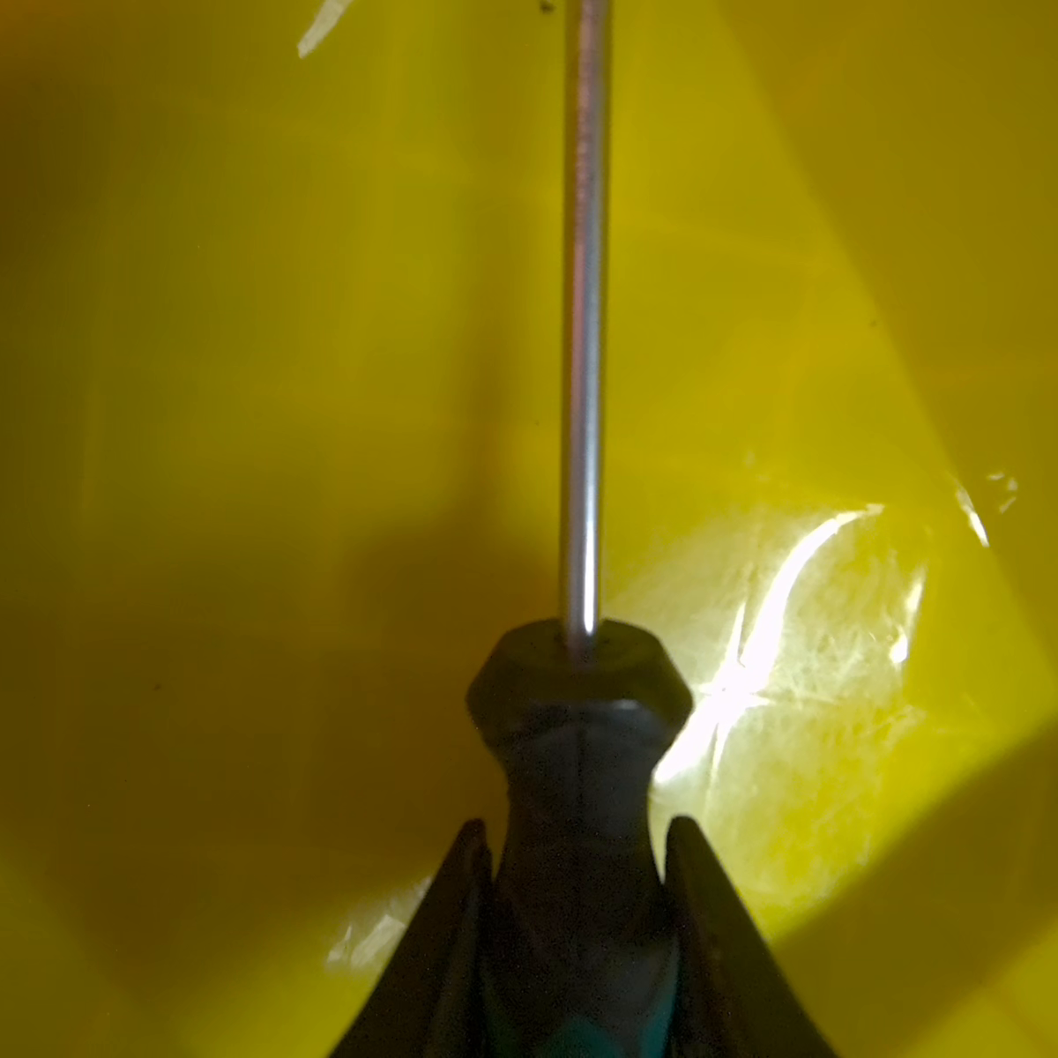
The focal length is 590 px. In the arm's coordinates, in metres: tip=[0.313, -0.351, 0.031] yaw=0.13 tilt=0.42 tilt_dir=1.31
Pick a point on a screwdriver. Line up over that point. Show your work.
Screwdriver: at (525, 964)
Going straight down, the gripper lands at: (584, 853)
Gap right in the picture: about -0.011 m
Gap up in the picture: about 0.002 m
Picture right, in the arm's axes = (cos(yaw), sin(yaw)) = (cos(0.13), sin(0.13)) = (0.992, 0.130)
Picture up, in the arm's axes = (-sin(yaw), cos(yaw)) = (-0.130, 0.992)
Move = gap right * picture right + gap up * picture up = -0.011 * (0.992, 0.130) + 0.002 * (-0.130, 0.992) = (-0.011, 0.001) m
Target = tip + move = (0.313, -0.351) + (-0.011, 0.001) = (0.302, -0.350) m
Distance to move = sqrt((-0.011)^2 + 0.001^2) = 0.011 m
Lined up already (within 0.02 m)? 0.011 < 0.02, so yes
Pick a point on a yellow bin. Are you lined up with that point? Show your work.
Yellow bin: at (1024, 262)
Going straight down, the gripper lands at: (584, 853)
Gap right in the picture: about 0.049 m
Gap up in the picture: about 0.080 m
Picture right, in the arm's axes = (cos(yaw), sin(yaw)) = (cos(0.13), sin(0.13)) = (0.992, 0.130)
Picture up, in the arm's axes = (-sin(yaw), cos(yaw)) = (-0.130, 0.992)
Move = gap right * picture right + gap up * picture up = 0.049 * (0.992, 0.130) + 0.080 * (-0.130, 0.992) = (0.038, 0.086) m
Target = tip + move = (0.313, -0.351) + (0.038, 0.086) = (0.351, -0.265) m
Distance to move = sqrt(0.038^2 + 0.086^2) = 0.094 m
Lined up (within 0.02 m)? 0.094 >= 0.02, so no
